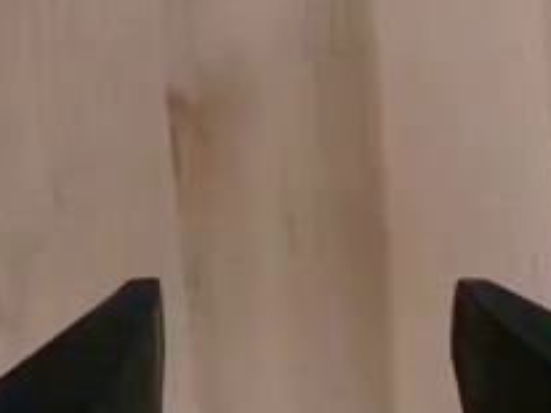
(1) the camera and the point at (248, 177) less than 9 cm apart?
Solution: No
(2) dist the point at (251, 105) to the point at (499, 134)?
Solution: ~6.0 cm
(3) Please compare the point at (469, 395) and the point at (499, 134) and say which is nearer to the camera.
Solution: The point at (469, 395)
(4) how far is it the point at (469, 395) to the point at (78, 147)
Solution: ~13.0 cm
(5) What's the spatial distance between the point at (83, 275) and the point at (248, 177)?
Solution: ~4.7 cm
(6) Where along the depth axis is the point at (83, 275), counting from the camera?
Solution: ~20.9 cm
